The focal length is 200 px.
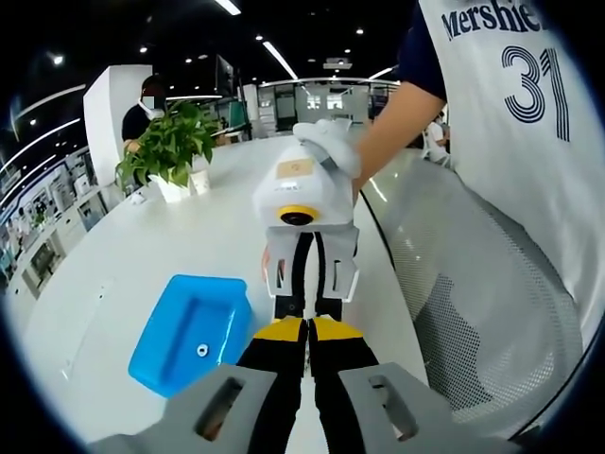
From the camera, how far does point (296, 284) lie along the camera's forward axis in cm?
17.5

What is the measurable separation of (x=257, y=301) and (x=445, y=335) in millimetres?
261

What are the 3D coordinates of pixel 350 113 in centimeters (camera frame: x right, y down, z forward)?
(129.9, -341.0, 508.4)

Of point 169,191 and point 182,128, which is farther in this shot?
point 169,191

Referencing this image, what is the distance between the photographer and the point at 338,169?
0.455 feet

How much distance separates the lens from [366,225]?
0.400m

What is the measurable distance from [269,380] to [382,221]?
39.3 cm

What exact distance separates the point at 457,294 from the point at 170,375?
37.9 centimetres

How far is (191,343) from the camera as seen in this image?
0.651 feet

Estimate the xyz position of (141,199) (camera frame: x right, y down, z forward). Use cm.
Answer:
(-73.0, -13.2, 65.5)

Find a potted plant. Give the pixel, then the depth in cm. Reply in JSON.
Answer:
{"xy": [171, 142], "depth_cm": 43.0}

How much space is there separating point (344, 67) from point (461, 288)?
6.203 meters

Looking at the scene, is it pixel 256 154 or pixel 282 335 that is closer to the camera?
pixel 282 335

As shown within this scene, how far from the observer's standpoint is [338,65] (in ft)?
13.584

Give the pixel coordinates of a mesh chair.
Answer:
(473, 285)

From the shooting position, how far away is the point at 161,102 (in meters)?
1.001

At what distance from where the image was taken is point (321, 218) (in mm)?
144

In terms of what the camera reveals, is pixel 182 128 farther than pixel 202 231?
Yes

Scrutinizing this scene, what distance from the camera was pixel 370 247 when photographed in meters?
0.343
